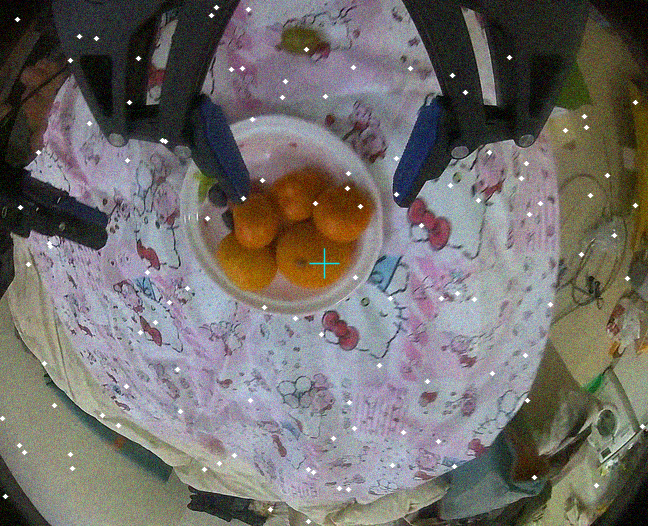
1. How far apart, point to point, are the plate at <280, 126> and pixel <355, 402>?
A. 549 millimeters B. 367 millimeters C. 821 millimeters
B. 367 millimeters
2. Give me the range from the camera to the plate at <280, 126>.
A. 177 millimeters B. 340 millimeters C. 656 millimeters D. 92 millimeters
A. 177 millimeters
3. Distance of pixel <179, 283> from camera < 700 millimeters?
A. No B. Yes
B. Yes
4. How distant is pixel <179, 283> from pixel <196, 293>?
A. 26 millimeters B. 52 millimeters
A. 26 millimeters
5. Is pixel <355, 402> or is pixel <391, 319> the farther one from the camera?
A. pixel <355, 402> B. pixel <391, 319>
A. pixel <355, 402>
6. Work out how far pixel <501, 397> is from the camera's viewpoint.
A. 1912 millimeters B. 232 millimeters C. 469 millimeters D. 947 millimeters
B. 232 millimeters
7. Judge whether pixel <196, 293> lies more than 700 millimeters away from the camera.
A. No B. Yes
A. No
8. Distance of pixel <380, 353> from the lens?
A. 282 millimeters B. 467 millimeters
A. 282 millimeters
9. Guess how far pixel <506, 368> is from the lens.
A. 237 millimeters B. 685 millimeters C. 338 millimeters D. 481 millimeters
A. 237 millimeters
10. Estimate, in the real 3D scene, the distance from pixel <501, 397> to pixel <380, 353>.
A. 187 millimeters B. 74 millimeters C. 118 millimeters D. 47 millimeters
A. 187 millimeters
